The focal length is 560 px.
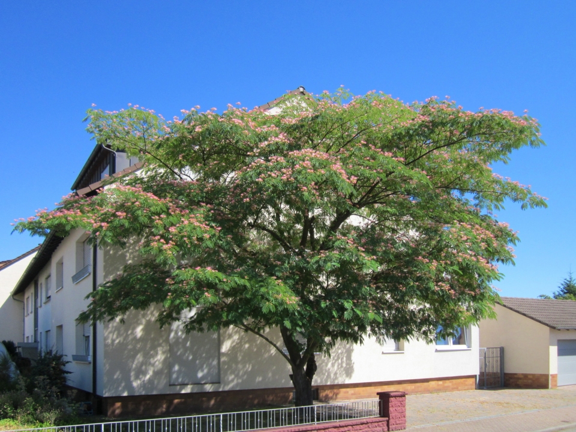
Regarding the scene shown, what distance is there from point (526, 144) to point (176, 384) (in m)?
9.60

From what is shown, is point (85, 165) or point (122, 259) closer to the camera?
point (122, 259)

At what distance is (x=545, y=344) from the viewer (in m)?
20.4

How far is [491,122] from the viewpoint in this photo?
406 inches

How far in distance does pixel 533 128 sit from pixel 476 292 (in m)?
3.28

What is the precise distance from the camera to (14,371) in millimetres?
15109

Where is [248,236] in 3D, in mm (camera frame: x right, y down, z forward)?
(-838, 441, 11859)

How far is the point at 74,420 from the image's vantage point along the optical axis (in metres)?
10.2

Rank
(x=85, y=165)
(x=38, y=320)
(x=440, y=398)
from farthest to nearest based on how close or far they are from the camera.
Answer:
1. (x=38, y=320)
2. (x=85, y=165)
3. (x=440, y=398)

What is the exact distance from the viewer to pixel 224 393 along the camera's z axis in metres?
14.1

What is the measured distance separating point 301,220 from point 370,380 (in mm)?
7693

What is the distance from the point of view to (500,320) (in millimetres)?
21844

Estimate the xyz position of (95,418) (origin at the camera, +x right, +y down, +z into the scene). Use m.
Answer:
(-4.33, 4.56, 12.54)

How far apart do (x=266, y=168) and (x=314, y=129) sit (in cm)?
195

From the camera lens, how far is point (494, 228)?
11.2 m

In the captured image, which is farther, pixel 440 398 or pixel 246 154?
pixel 440 398

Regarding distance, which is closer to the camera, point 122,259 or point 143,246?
point 143,246

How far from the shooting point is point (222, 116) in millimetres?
10695

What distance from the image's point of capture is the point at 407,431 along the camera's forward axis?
11695mm

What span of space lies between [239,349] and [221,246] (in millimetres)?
5550

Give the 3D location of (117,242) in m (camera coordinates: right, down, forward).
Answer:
(-2.96, 0.45, 9.67)

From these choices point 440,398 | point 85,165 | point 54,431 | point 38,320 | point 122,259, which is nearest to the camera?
point 54,431

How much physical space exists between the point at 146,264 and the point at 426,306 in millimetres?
5929
